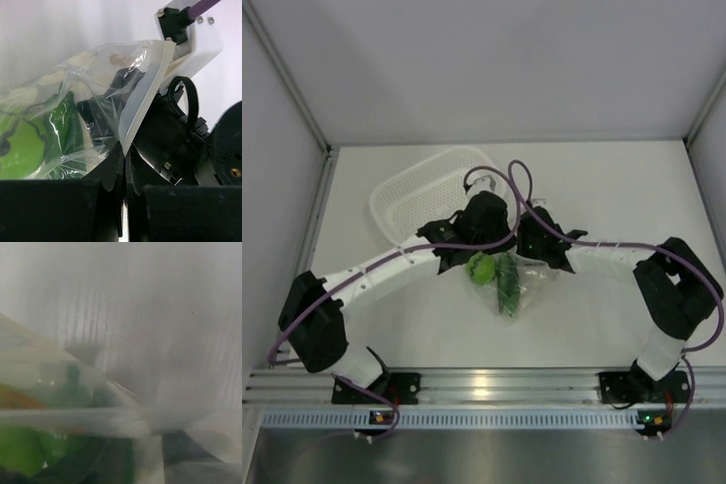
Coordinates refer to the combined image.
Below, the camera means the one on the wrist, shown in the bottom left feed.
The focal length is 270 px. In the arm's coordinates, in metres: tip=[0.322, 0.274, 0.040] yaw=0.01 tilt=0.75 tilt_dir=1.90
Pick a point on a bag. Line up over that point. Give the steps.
Bag: at (218, 429)
Spot straight below the gripper: (151, 410)
Gap right in the picture ≈ 0.041 m
Gap up in the picture ≈ -0.008 m
Picture right, in the arm's axes = (cos(yaw), sin(yaw)) = (cos(0.01), sin(0.01)) = (1.000, 0.010)
Picture up, in the arm's axes = (-sin(yaw), cos(yaw)) = (-0.010, 1.000)
Move = gap right · picture right + gap up · picture up = 0.041 · (1.000, 0.010) + (-0.008) · (-0.010, 1.000) = (0.041, -0.008) m
Goal = tip + move = (0.322, 0.274) + (0.041, -0.008) = (0.363, 0.266) m
Length of the move = √(0.041² + (-0.008)²) = 0.042 m
Lined up already (within 0.02 m)? 0.042 ≥ 0.02, so no
